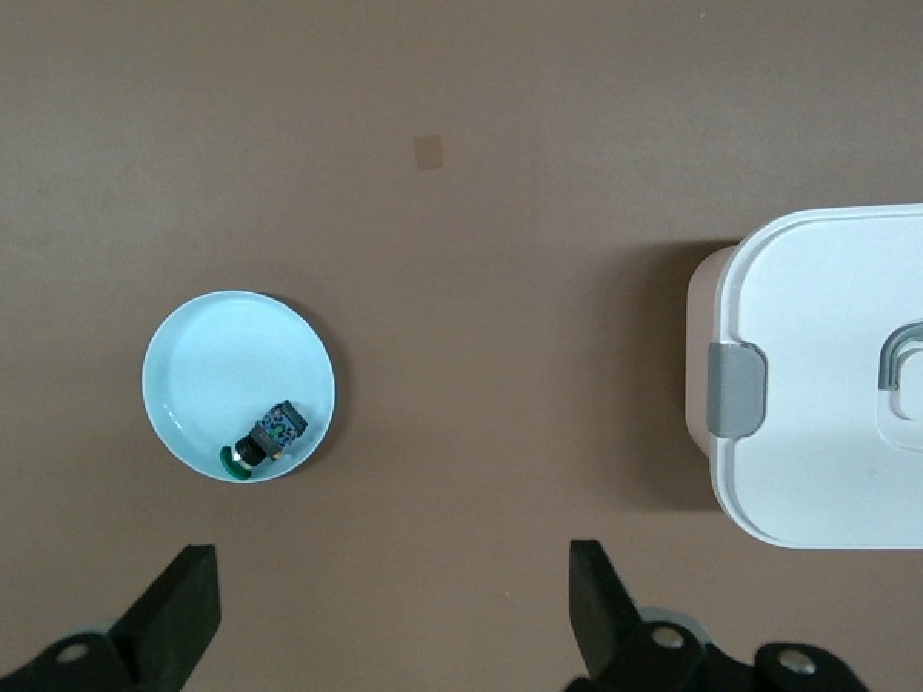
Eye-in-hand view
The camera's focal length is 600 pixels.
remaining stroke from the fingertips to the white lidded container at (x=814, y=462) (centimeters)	23.8
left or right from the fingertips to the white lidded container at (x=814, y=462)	right
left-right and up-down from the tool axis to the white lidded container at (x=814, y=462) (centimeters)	right by 27.0; down by 5.0
